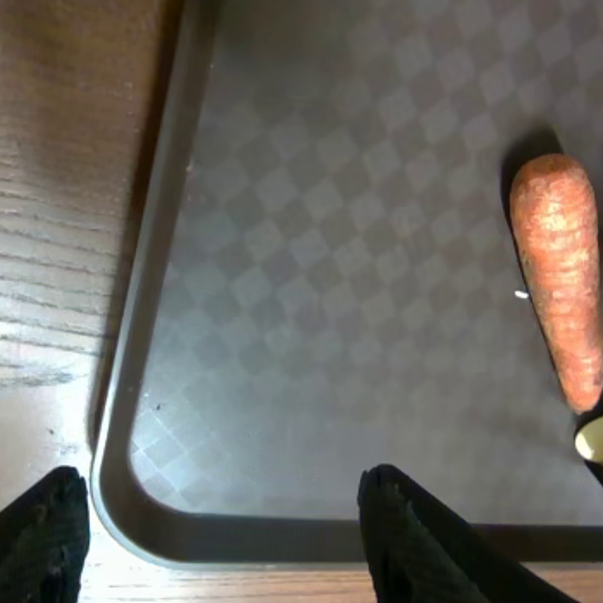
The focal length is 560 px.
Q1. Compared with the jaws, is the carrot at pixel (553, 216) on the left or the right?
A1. right

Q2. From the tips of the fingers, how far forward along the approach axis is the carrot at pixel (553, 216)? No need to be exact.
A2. 11 centimeters

